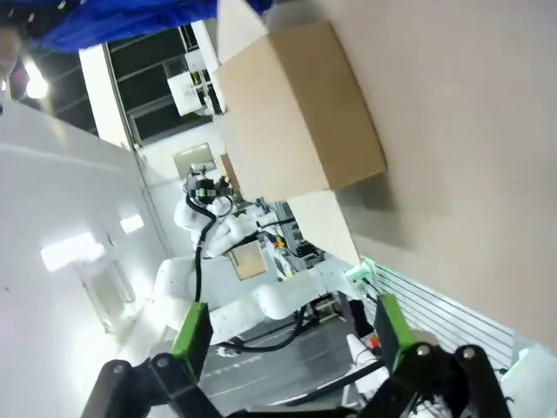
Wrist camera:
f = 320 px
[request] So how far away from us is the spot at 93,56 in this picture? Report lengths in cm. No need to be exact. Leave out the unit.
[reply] 489
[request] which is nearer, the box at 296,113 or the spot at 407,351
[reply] spot at 407,351
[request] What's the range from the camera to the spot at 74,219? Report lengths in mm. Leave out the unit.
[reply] 2914
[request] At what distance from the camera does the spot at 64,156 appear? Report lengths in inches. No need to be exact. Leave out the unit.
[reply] 119
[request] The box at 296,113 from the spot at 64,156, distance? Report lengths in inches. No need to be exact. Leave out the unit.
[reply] 145
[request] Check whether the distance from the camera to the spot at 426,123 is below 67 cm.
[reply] Yes
